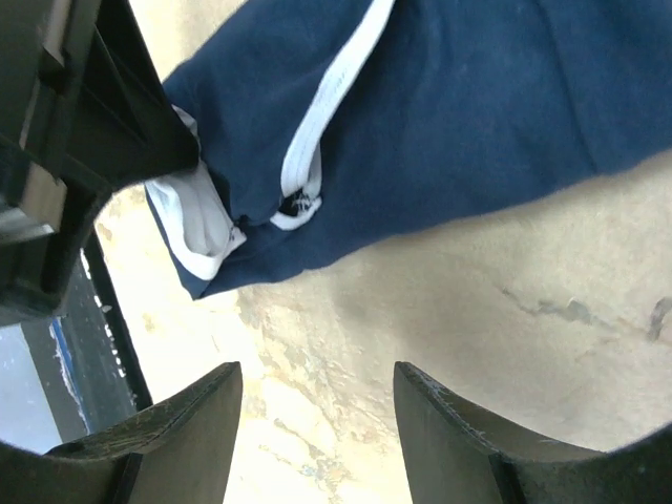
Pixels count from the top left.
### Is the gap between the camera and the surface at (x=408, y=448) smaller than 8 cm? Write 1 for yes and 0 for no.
0

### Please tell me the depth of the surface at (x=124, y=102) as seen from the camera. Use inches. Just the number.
5.4

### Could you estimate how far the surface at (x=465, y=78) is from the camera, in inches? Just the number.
5.0

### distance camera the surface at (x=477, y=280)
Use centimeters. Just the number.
14.6

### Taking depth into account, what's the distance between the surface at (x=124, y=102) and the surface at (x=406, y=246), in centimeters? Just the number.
10.0

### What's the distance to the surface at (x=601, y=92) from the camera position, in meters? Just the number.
0.109

